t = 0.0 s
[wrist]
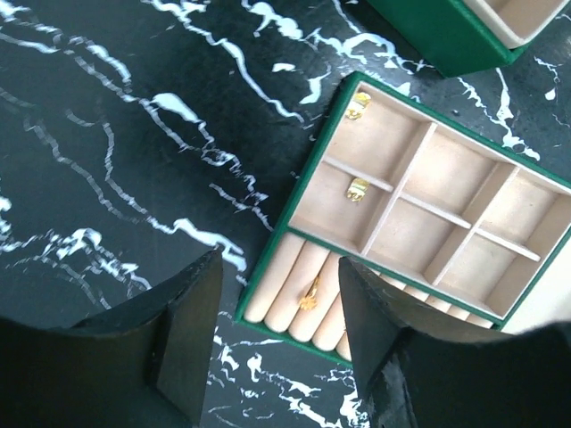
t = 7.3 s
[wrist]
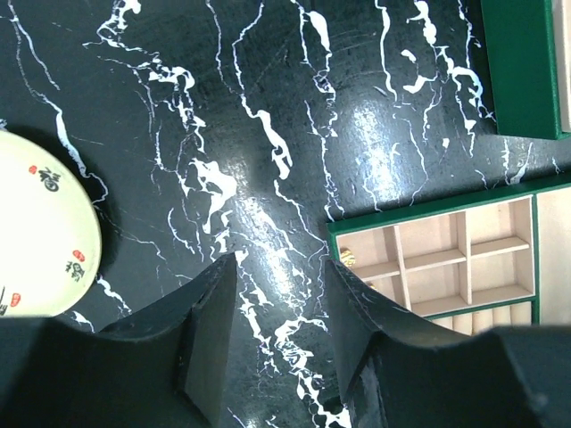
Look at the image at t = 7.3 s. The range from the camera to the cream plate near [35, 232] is 27 centimetres.
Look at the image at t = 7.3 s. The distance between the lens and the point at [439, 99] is 25 centimetres.
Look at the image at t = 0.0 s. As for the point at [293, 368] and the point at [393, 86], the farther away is the point at [293, 368].
